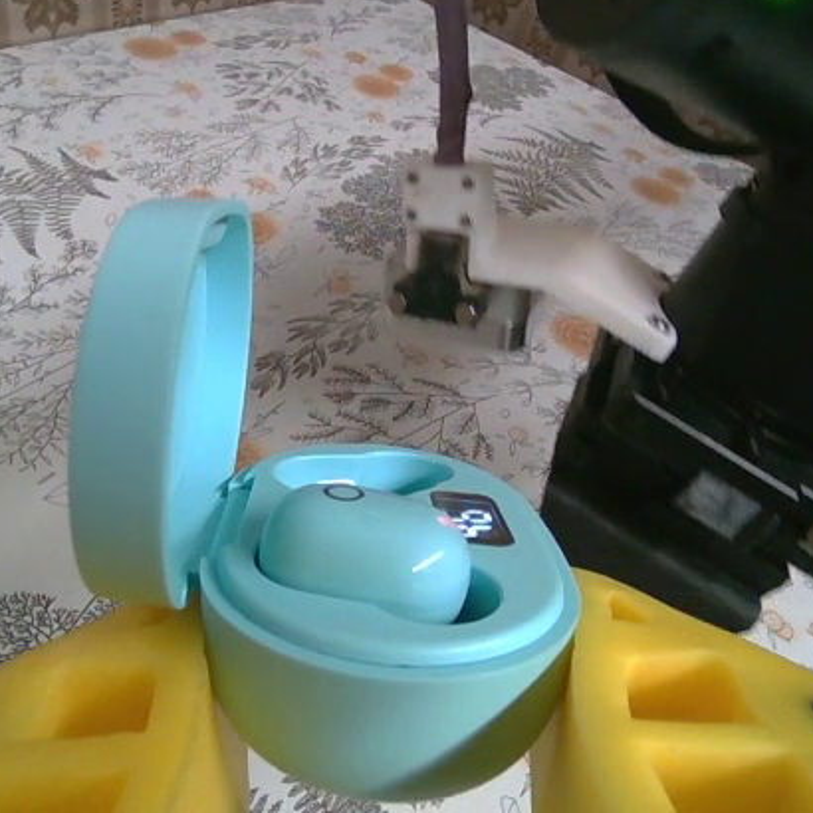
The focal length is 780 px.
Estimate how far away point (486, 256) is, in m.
0.19
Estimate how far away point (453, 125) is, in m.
0.18
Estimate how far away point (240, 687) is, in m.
0.07
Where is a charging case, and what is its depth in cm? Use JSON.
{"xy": [159, 417], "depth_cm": 5.8}
